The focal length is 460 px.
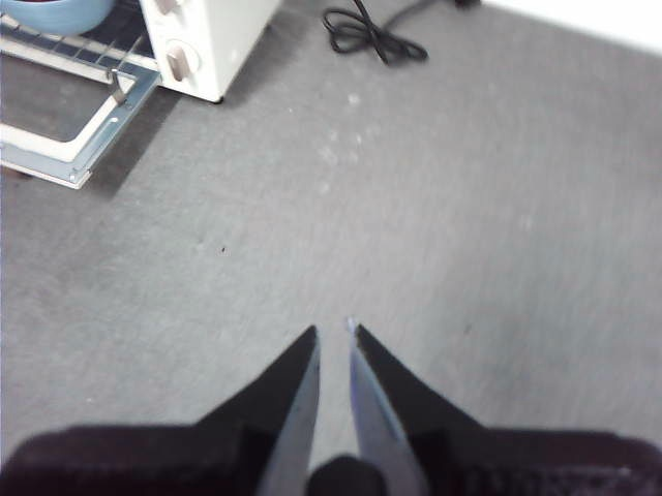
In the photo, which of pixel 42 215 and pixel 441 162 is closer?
pixel 42 215

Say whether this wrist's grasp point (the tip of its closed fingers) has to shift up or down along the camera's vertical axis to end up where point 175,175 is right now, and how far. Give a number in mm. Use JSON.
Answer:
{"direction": "up", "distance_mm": 101}

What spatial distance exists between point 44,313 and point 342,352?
260 millimetres

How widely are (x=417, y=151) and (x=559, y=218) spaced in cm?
17.5

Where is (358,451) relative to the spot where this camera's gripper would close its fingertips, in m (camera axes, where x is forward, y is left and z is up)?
(0.244, -0.016, -0.140)

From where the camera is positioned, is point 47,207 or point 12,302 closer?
point 12,302

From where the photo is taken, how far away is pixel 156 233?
454 millimetres

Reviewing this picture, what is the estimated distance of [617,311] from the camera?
1.553 feet

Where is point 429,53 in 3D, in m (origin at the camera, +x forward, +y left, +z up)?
(0.630, -0.122, 0.260)

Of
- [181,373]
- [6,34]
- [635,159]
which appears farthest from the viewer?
[635,159]

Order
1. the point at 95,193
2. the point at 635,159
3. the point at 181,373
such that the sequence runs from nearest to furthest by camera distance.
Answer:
1. the point at 181,373
2. the point at 95,193
3. the point at 635,159

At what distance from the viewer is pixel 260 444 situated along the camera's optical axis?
0.064 meters

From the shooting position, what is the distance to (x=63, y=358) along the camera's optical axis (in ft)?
1.271

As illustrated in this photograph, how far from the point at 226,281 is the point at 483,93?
1.338 feet

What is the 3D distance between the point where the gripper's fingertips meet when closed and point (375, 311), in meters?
0.313

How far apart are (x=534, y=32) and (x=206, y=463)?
770 mm

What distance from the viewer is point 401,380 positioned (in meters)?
0.096

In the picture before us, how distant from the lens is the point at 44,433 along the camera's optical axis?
35.9 cm

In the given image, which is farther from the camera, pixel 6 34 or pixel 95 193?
pixel 6 34

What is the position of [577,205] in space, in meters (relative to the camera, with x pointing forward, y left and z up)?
(0.533, -0.271, 0.047)

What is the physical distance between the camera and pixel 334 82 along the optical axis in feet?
1.913

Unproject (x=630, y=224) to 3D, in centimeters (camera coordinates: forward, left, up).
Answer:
(52.8, -32.8, 2.5)

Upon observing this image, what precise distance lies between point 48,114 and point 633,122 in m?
0.706

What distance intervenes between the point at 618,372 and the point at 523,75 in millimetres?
395

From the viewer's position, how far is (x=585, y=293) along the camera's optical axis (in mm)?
479

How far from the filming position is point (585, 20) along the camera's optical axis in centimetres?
68.1

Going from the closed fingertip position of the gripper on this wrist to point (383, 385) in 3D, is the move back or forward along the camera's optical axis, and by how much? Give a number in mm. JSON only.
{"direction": "back", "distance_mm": 40}
